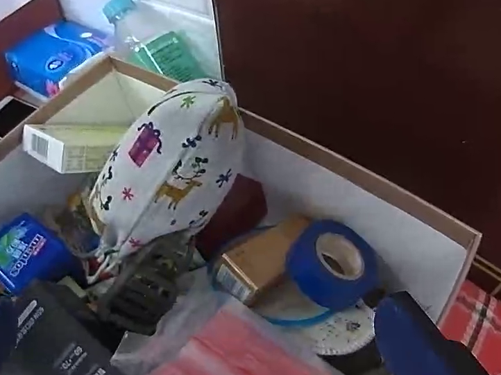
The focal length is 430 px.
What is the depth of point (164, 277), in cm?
24.7
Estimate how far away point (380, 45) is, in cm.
23.6
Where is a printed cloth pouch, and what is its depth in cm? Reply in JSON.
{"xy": [174, 167], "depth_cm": 22.2}
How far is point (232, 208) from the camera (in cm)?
31.1
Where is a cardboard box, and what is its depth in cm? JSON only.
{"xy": [425, 248], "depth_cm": 21.8}
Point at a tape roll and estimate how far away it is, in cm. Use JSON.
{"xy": [332, 264], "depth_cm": 24.9}
